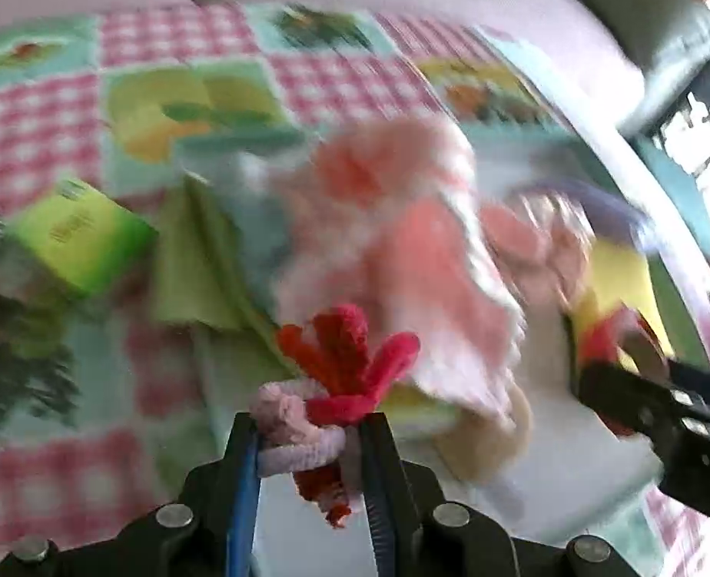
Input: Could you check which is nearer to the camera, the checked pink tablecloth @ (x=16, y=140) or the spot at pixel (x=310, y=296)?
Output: the spot at pixel (x=310, y=296)
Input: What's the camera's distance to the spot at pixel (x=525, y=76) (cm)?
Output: roughly 41.6 cm
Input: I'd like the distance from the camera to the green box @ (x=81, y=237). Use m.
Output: roughly 0.181 m
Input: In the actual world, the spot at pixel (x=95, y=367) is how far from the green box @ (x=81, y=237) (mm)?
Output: roughly 58 mm
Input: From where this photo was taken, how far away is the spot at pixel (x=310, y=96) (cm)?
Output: roughly 30.7 cm
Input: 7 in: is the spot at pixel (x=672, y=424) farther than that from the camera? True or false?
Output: false
